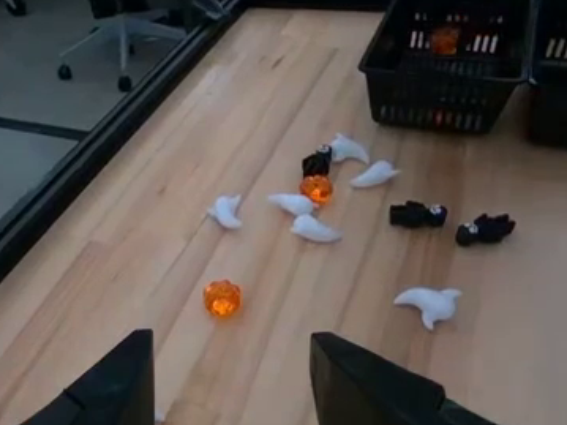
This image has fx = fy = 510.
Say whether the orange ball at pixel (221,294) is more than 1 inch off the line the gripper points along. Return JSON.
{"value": true}
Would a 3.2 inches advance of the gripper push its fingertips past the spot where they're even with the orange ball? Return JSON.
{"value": false}
